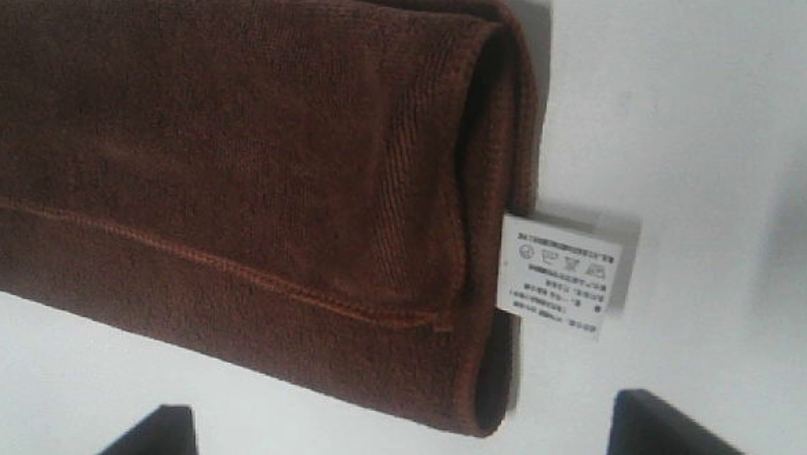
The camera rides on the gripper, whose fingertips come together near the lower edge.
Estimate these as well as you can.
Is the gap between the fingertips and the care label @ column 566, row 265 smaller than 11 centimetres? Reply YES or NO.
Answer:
YES
